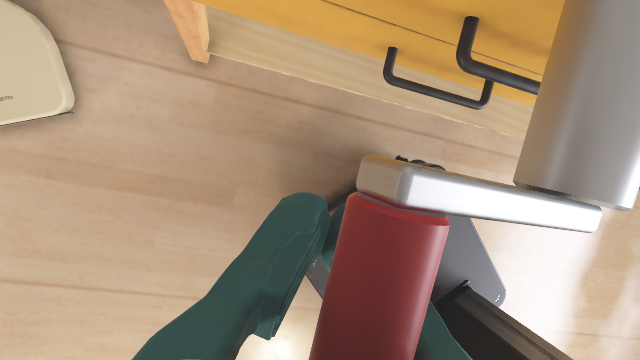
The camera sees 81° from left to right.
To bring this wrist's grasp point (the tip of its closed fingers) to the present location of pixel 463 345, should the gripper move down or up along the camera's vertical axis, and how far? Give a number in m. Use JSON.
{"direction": "down", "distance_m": 0.334}

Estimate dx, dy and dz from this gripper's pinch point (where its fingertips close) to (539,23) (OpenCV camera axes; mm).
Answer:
(128, -107, 101)

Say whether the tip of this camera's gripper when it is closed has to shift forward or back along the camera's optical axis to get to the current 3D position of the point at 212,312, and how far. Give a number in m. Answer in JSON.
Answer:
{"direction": "back", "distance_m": 0.047}

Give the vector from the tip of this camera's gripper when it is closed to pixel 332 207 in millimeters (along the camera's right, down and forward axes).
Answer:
(31, 57, 853)

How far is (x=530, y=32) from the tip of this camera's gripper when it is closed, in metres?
0.206

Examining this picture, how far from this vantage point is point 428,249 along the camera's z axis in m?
0.065

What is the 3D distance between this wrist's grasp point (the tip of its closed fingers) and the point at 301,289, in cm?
102.4

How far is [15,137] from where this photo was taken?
0.853 m

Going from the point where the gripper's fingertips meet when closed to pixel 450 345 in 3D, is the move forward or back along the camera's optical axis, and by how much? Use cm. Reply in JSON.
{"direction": "back", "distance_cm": 3.9}

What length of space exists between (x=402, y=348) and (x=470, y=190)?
32mm

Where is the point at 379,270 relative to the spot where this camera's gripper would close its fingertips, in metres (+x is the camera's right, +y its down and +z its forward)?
(0.009, 0.001, -0.058)

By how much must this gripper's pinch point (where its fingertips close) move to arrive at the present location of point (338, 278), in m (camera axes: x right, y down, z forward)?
(0.002, 0.004, -0.053)

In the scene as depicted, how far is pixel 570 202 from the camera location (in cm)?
9.2

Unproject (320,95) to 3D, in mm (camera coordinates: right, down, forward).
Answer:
(1, -228, 1016)

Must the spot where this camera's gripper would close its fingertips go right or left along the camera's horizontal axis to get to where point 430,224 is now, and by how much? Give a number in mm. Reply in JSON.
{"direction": "right", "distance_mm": 17}

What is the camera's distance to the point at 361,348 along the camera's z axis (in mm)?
66

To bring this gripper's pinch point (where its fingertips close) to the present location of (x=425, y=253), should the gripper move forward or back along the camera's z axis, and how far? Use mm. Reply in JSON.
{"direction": "back", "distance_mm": 57}

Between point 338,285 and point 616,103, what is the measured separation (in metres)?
0.077

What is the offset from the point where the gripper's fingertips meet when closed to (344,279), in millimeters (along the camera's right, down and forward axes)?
(3, 4, -54)
